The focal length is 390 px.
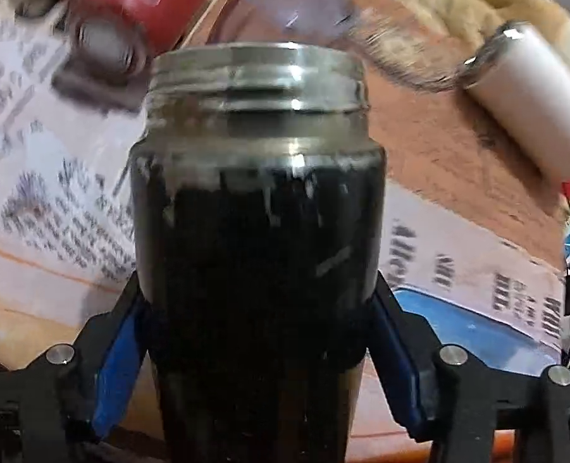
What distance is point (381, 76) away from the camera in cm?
26.9

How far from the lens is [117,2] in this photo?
0.146m

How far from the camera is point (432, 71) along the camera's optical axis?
29.6 centimetres

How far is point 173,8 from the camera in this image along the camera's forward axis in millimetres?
168

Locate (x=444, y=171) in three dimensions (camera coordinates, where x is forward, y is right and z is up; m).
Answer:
(0.261, 0.115, 0.041)

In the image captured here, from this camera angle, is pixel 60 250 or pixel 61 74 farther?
pixel 61 74

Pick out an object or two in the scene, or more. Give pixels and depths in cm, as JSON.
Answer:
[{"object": "black cup", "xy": [257, 266], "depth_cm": 8.1}]

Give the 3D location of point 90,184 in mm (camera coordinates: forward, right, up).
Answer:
(172, -94, 21)

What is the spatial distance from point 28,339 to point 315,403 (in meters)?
0.128

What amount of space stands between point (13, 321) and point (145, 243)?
107mm

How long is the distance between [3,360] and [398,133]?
27.0 centimetres

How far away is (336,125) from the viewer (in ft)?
0.278

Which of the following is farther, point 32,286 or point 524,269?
point 524,269

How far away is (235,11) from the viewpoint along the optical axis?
0.489 ft

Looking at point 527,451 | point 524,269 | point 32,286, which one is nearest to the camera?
point 527,451

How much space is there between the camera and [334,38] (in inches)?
5.93

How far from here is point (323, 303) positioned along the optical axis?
0.285 ft
